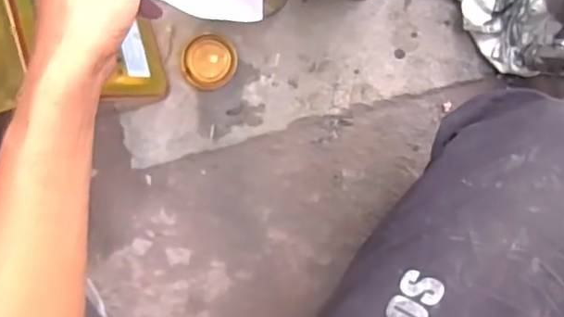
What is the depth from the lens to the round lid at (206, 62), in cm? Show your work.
Edges: (210, 34), (209, 91)
Real size across the view ≈ 6.9 cm
Size in pixels = √((210 - 209)² + (91 - 34)²) = 57 px
Focal length ≈ 550 px
Depth = focal length · real size / size in pixels = 550 · 6.9 / 57 = 66.6 cm
